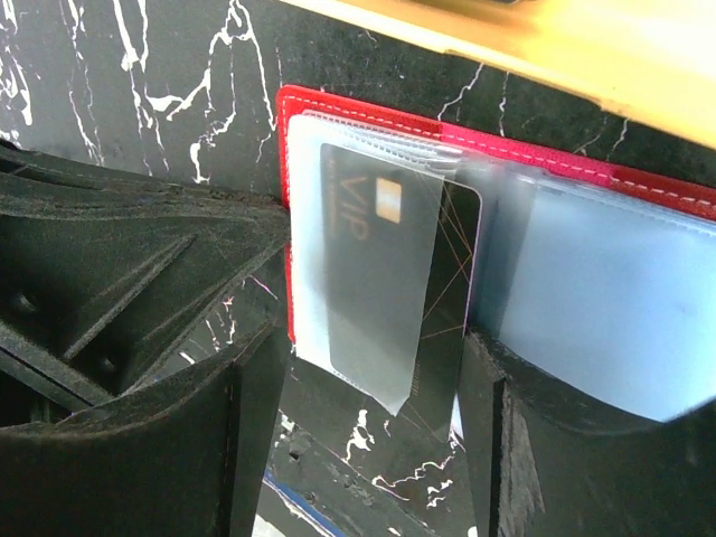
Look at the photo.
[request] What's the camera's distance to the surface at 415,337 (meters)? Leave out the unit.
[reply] 0.14
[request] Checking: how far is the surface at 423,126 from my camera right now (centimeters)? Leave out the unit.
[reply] 13
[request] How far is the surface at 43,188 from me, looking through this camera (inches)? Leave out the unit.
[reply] 5
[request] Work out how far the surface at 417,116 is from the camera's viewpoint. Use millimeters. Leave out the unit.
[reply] 131
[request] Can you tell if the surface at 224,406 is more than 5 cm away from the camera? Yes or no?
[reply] Yes
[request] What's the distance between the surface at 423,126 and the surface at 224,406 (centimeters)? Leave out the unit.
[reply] 9
